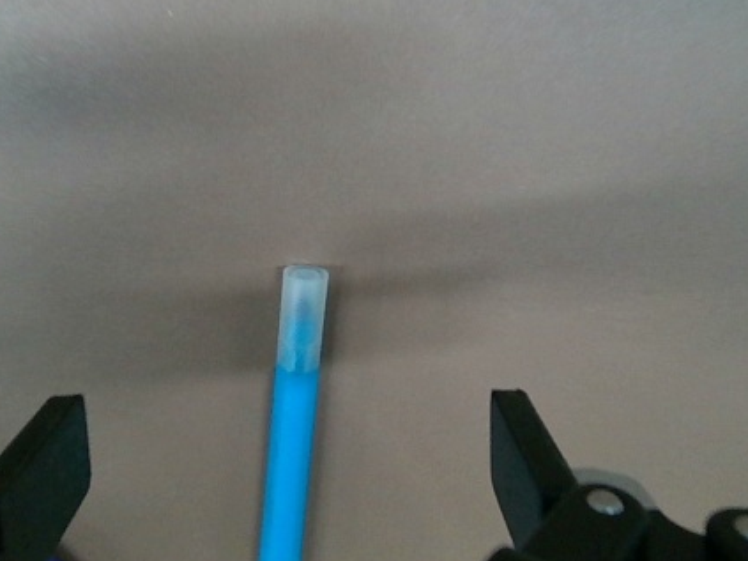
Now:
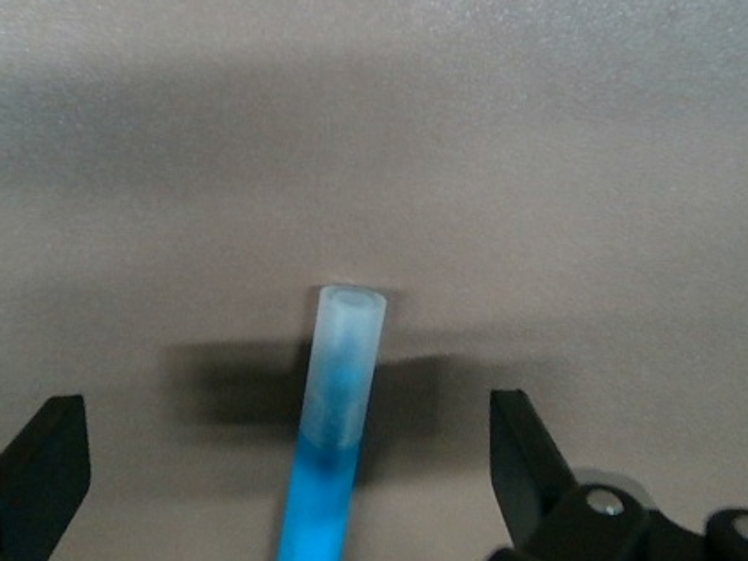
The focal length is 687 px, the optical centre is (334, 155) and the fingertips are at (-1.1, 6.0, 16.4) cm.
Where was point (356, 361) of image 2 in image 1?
[311, 315]
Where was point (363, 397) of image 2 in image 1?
[317, 340]
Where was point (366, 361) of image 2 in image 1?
[318, 315]
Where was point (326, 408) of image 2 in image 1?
[291, 348]
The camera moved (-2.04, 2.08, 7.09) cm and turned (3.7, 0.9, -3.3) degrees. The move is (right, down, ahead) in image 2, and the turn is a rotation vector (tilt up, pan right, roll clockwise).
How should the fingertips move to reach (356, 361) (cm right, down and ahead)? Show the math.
Match in image 1: (311, 315)
Lens distortion: small
With the camera's turn undone = (311, 315) rotated by (-3.7, -0.9, 3.3) degrees = (289, 361)
Parallax in x = 289 - 356 = -67 px
Pixels from centre = 289 - 334 = -45 px
Depth = (focal length * move right - pixels from centre * move ahead) / parallax = (687 * (-2.04) - (-45) * 7.09) / (-67) = (-1401.48 - (-319.05)) / (-67) = -1082.43 / (-67) = 16.2 cm
Right of the camera = (x - centre x) * depth / focal length = (356 - 334) * 16.2 / 687 = 0.5 cm
Down from the camera = (y - centre y) * depth / focal length = (361 - 155) * 16.2 / 687 = 4.9 cm
From the fingertips = (right, down, depth) - fingertips = (0.5, 4.9, 16.2) - (-1.1, 6.0, 16.4) = (1.6, -1.1, -0.2) cm
If I closed now, would that point be between the fingertips? maybe
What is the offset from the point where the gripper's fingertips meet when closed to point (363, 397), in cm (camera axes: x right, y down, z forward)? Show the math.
Match in image 1: (317, 340)
Lens distortion: small
With the camera's turn undone = (317, 340) rotated by (-3.7, -0.9, 3.3) degrees = (294, 387)
Parallax in x = 294 - 363 = -69 px
Pixels from centre = 294 - 334 = -40 px
Depth = (focal length * move right - pixels from centre * move ahead) / parallax = (687 * (-2.04) - (-40) * 7.09) / (-69) = (-1401.48 - (-283.6)) / (-69) = -1117.88 / (-69) = 16.2 cm
Right of the camera = (x - centre x) * depth / focal length = (363 - 334) * 16.2 / 687 = 0.7 cm
Down from the camera = (y - centre y) * depth / focal length = (397 - 155) * 16.2 / 687 = 5.7 cm
From the fingertips = (right, down, depth) - fingertips = (0.7, 5.7, 16.2) - (-1.1, 6.0, 16.4) = (1.8, -0.3, -0.2) cm
If I closed now, would that point be between the fingertips? yes
